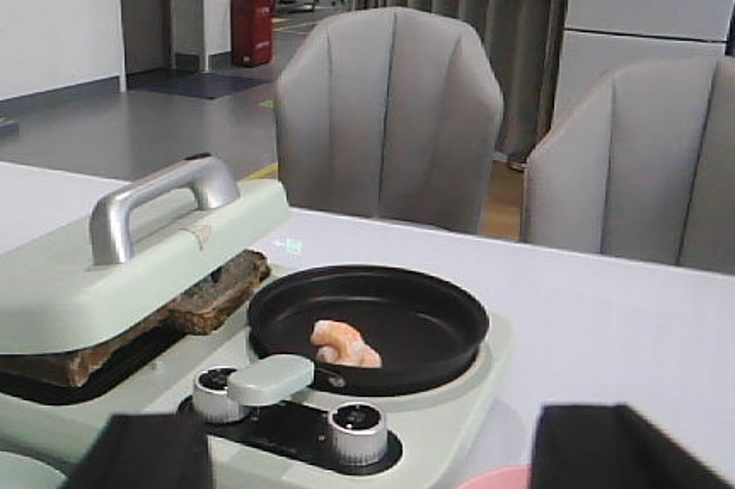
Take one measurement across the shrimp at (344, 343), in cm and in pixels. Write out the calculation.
Actual size ≈ 4.0 cm
Edges: (310, 338), (371, 347)
Size in the image = √((371 - 310)² + (347 - 338)²) = 62 px
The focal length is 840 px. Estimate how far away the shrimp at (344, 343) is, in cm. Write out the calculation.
Depth = focal length × actual size / size in the image = 840 × 4.0 / 62 = 54.2 cm
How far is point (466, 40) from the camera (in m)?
1.806
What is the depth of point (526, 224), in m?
1.297
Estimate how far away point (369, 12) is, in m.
1.889
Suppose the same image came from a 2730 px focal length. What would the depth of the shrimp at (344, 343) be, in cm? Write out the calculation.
Depth = focal length × actual size / size in the image = 2730 × 4.0 / 62 = 176.1 cm
